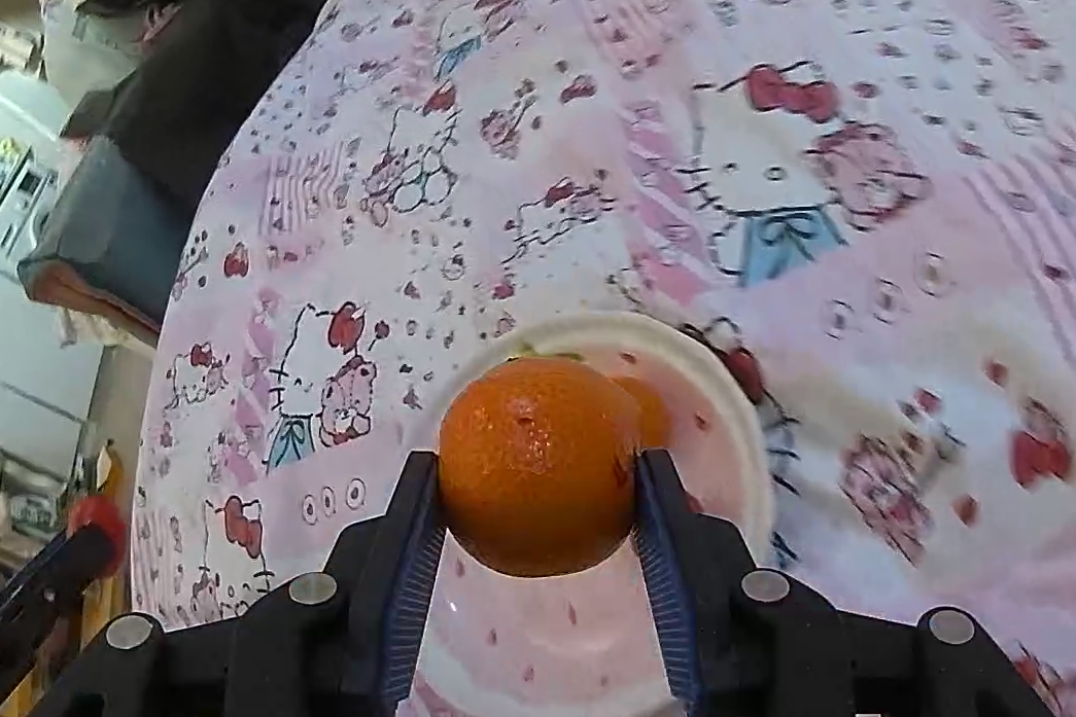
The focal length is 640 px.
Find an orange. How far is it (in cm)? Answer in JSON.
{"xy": [539, 442], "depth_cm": 11.1}
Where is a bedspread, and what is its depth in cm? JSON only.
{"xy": [962, 76], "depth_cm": 24.3}
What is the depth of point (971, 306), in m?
0.203
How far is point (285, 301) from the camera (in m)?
0.477
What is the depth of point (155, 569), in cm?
41.6
